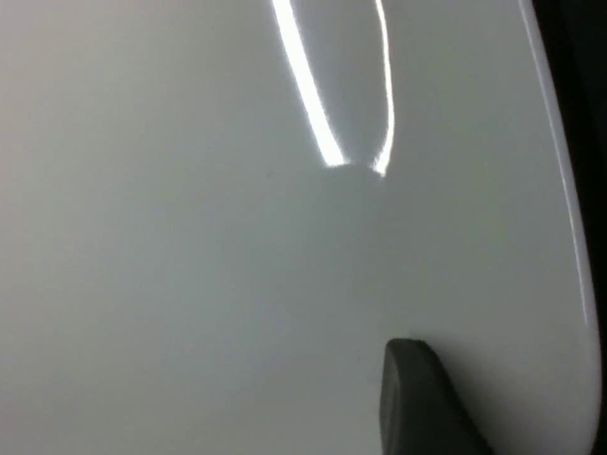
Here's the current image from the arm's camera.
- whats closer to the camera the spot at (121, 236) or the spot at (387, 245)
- The spot at (387, 245).
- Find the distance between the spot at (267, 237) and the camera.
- 132 mm.
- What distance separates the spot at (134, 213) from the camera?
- 141 mm.
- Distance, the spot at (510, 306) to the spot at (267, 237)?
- 53 mm.
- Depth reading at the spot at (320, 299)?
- 129 mm.
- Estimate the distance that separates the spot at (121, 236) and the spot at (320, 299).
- 54 mm.
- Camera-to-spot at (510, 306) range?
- 112 mm.
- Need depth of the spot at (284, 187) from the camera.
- 129 mm.
